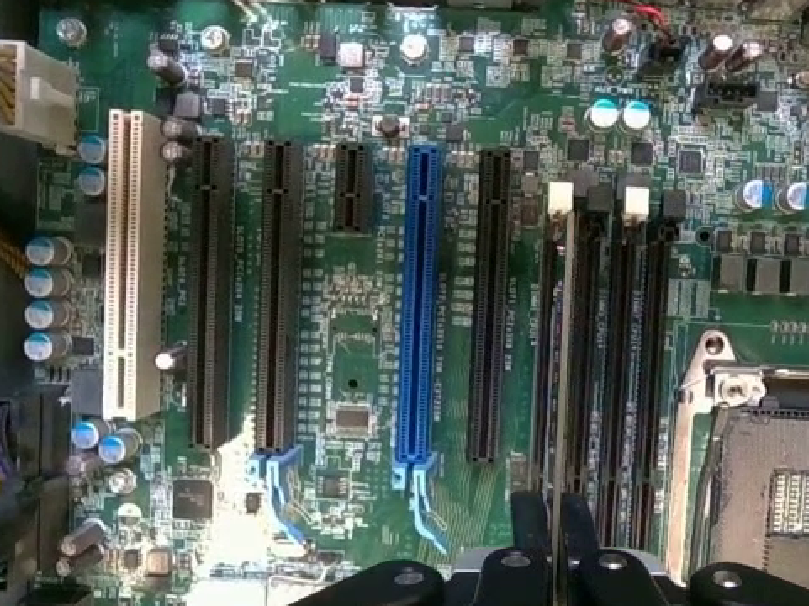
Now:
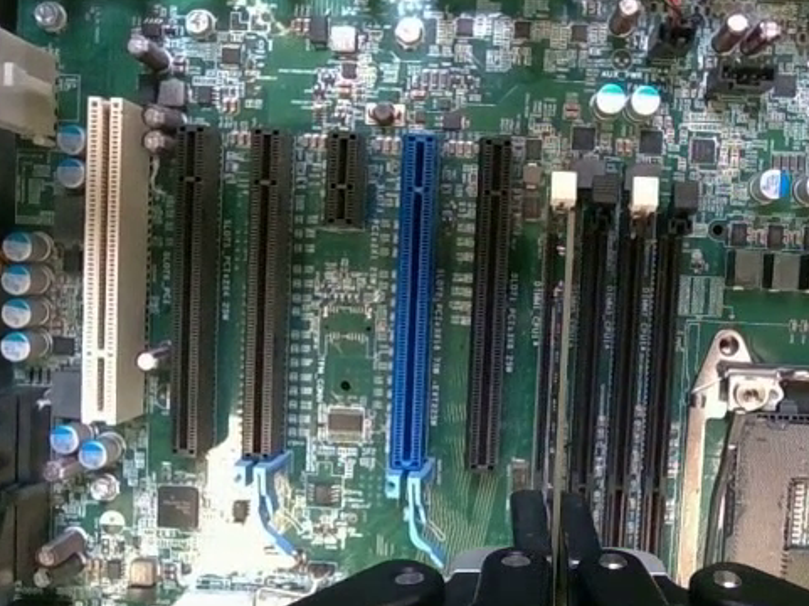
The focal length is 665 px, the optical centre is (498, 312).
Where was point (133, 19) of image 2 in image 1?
[150, 35]
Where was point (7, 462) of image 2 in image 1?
[31, 456]
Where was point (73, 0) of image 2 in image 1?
[92, 17]
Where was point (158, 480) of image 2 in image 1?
[174, 474]
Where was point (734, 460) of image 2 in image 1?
[719, 452]
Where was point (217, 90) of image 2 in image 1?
[231, 102]
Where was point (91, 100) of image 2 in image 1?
[112, 112]
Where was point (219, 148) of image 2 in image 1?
[232, 158]
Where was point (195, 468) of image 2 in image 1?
[210, 462]
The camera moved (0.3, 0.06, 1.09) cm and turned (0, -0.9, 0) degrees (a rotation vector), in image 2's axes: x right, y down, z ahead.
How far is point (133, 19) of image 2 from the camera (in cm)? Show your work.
Match in image 1: (150, 35)
Lens distortion: small
With the camera's turn undone = (150, 35) rotated by (0, 0.9, 0) degrees = (163, 37)
Shift in x = 163 - 133 = 30 px
Pixels from centre = 163 - 498 = -335 px
Depth = (focal length * move right - pixels from centre * move ahead) / shift = (665 * 0.3 - (-335) * 1.09) / 30 = (199.5 - (-365.15)) / 30 = 564.65 / 30 = 18.8 cm
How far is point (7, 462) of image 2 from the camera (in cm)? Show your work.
Match in image 1: (31, 456)
Lens distortion: small
With the camera's turn undone = (31, 456) rotated by (0, 0.9, 0) degrees = (46, 454)
Shift in x = 46 - 7 = 39 px
Pixels from centre = 46 - 498 = -452 px
Depth = (focal length * move right - pixels from centre * move ahead) / shift = (665 * 0.3 - (-452) * 1.09) / 39 = (199.5 - (-492.68)) / 39 = 692.18 / 39 = 17.7 cm
